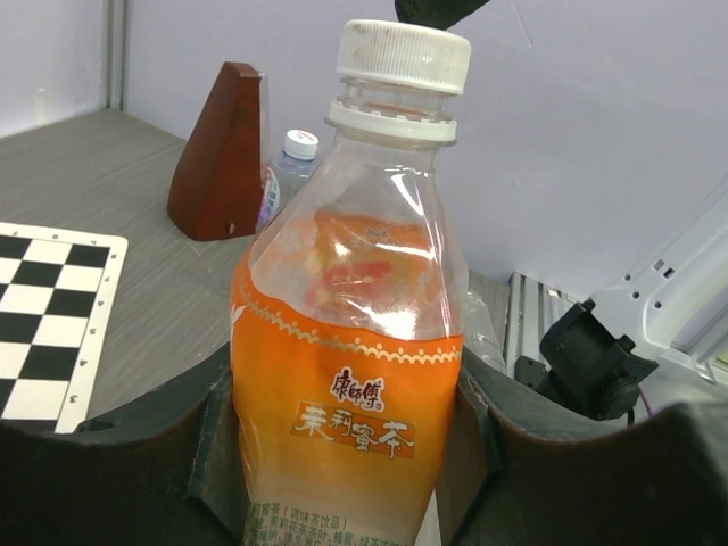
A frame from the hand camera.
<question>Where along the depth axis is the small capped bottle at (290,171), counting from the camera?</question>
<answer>47.3 centimetres.</answer>
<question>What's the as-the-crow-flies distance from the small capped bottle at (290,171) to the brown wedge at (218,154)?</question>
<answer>12.3 centimetres.</answer>
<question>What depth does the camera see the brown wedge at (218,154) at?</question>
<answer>54.7 centimetres.</answer>
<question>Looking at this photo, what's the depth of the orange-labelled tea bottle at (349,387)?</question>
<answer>9.1 centimetres.</answer>
